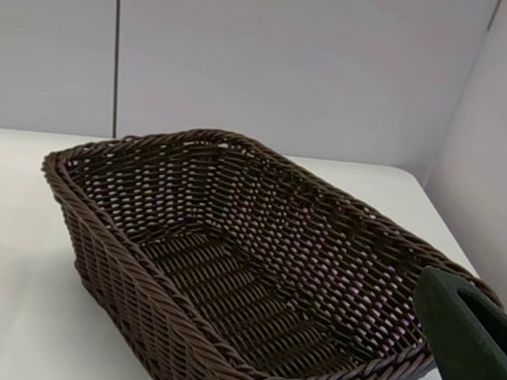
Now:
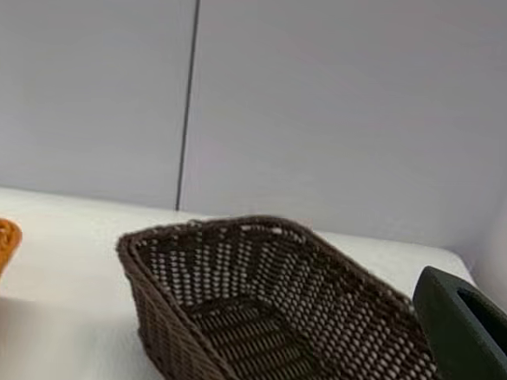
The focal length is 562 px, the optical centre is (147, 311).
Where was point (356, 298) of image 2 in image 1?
[313, 212]
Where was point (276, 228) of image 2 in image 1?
[222, 143]
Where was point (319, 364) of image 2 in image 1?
[275, 288]
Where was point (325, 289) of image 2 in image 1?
[278, 206]
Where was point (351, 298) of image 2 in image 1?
[307, 212]
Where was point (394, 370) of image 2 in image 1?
[357, 287]
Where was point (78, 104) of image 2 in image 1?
out of view
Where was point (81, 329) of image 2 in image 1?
[12, 266]
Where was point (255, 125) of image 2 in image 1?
[193, 36]
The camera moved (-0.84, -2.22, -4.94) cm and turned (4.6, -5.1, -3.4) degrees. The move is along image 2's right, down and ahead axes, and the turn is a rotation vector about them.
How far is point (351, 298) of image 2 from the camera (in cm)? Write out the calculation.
Same point in image 1: (307, 212)
Lens distortion: small
Without the rotation = (307, 212) rotated by (-4.6, 5.1, 3.4) degrees = (365, 267)
Shift in y = 267 - 298 = -31 px
Pixels from centre = 267 - 311 = -44 px
Depth = (focal length * move down - pixels from centre * move ahead) / shift = (562 * (-2.22) - (-44) * (-4.94)) / (-31) = (-1247.64 - 217.36) / (-31) = -1465 / (-31) = 47.3 cm
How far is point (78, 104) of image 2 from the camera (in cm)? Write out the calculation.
Same point in image 1: out of view, so can't triangulate
Depth by eye ~ 68.7 cm
